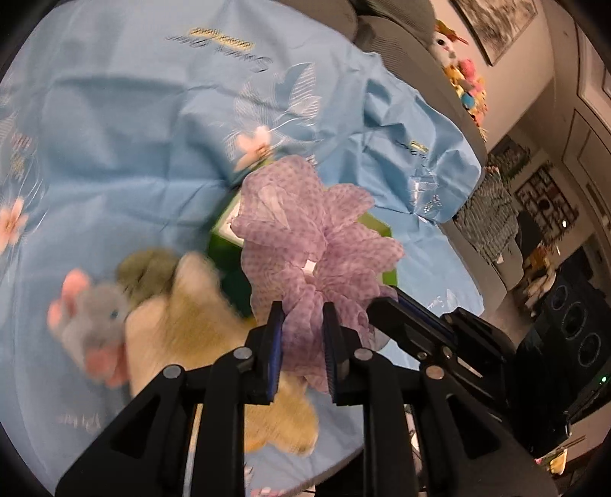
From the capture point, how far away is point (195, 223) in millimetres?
318

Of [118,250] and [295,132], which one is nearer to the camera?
[118,250]

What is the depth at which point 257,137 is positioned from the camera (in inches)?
13.45

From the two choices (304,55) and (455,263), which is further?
(455,263)

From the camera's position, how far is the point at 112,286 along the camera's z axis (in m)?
0.166

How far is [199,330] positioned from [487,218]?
4.875 feet

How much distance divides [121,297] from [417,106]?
819mm

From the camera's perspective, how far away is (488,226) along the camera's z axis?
1.067m

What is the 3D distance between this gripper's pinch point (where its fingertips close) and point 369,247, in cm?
5.1

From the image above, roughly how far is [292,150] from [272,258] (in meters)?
0.338

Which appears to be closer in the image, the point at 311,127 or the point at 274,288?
the point at 274,288

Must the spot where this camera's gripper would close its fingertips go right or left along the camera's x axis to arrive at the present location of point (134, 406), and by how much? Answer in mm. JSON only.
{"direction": "left", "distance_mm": 52}

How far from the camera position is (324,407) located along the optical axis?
245 millimetres

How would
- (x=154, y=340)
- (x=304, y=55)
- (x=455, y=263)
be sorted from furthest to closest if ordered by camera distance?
(x=455, y=263)
(x=304, y=55)
(x=154, y=340)

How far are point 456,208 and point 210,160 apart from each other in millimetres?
784

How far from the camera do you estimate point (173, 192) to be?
1.101 ft

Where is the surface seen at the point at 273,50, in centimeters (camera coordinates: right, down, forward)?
(-5.2, -31.3, 26.6)

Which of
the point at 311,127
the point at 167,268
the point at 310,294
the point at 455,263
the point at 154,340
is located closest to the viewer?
the point at 310,294

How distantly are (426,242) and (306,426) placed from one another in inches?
25.85

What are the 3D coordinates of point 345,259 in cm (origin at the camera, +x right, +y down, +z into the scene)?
(2.1, 0.5, 12.6)

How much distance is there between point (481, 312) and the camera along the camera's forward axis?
0.599m

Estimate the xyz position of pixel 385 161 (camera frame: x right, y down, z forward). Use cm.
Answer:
(20.1, -22.5, 54.5)

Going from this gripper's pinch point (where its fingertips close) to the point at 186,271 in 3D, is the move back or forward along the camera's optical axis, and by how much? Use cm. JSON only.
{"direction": "forward", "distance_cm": 7.3}

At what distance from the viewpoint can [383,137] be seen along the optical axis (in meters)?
0.506

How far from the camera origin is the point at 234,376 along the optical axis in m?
0.064

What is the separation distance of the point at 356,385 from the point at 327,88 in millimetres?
429

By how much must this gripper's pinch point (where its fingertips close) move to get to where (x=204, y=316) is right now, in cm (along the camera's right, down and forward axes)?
(-8.7, 2.3, 5.2)
